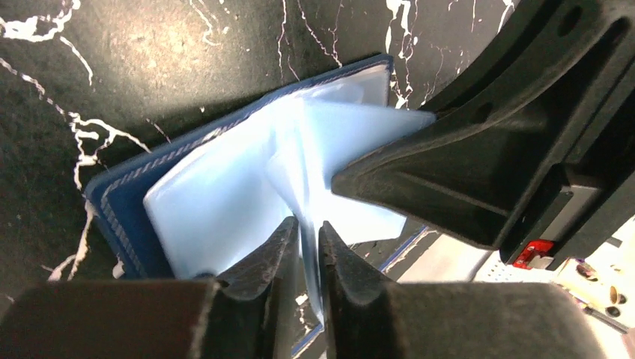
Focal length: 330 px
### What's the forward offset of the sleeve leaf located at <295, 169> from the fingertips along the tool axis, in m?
0.018 meters

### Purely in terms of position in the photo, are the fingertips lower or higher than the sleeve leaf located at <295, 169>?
lower

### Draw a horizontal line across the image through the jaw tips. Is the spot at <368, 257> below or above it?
below

